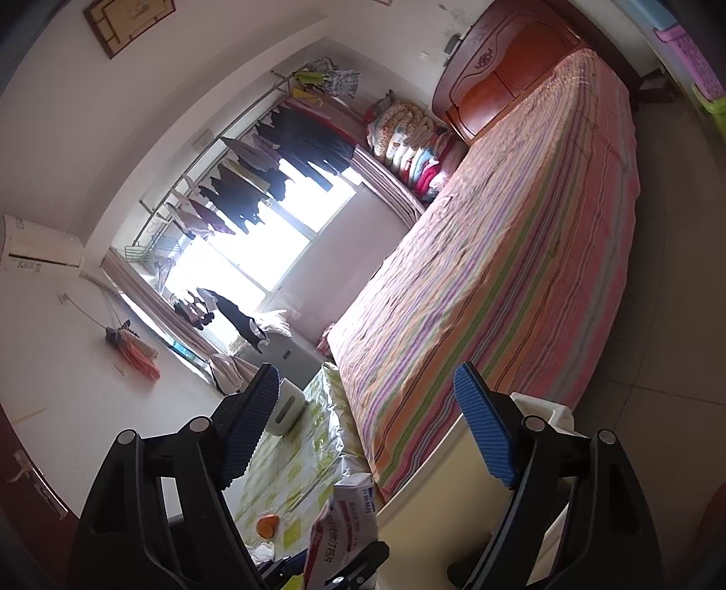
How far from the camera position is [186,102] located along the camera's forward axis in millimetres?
1311

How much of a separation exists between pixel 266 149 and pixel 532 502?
2711 mm

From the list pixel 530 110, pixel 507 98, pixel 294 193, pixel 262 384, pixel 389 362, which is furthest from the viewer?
pixel 294 193

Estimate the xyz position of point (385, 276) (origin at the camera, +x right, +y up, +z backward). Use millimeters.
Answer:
(97, 102, -1347)

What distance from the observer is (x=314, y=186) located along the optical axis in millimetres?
2913

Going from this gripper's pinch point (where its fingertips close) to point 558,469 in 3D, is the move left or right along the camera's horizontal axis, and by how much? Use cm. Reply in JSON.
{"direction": "right", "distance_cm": 4.7}

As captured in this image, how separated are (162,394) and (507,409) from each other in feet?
5.391

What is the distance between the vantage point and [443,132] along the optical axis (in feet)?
7.266

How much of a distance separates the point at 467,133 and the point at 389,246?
1.457 metres

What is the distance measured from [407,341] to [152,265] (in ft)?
8.348

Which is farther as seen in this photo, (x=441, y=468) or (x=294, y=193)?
(x=294, y=193)

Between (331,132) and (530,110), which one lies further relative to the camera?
(331,132)

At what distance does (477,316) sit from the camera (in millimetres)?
422

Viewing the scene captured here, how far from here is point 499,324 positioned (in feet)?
1.377

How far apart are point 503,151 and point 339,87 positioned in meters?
2.053

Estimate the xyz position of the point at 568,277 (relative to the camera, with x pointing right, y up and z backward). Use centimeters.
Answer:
(40.0, 3.9, -44.1)

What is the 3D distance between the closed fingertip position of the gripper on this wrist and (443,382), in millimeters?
310

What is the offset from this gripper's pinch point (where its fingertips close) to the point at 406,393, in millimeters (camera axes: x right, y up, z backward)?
(64, -111, -282)

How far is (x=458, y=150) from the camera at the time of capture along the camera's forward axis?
2204 mm

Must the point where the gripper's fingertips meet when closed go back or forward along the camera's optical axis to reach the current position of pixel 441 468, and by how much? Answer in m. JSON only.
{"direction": "forward", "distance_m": 0.112}

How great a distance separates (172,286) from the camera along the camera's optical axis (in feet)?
7.888

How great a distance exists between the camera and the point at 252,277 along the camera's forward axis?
109.04 inches

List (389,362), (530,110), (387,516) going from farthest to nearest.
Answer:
(530,110)
(389,362)
(387,516)

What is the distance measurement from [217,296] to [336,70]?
2.373 m

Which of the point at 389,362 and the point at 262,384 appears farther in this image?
the point at 389,362

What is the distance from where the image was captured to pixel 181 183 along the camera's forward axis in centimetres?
195.4

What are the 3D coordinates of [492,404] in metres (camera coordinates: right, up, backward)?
(0.040, -0.034, -0.077)
